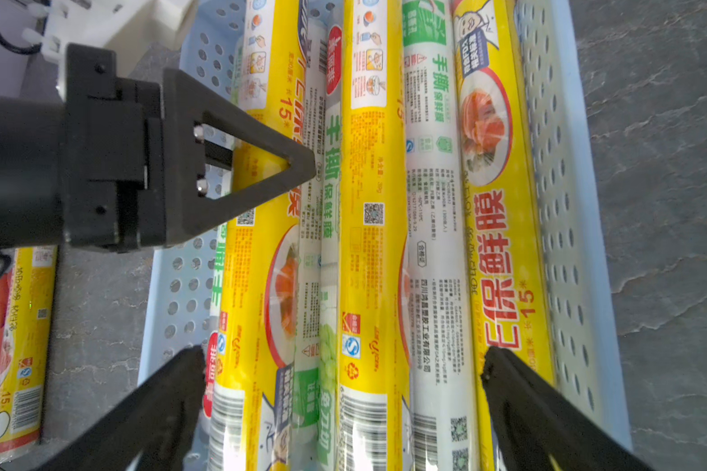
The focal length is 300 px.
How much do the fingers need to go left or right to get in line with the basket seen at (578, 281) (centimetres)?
right 10
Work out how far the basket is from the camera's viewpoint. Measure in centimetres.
13
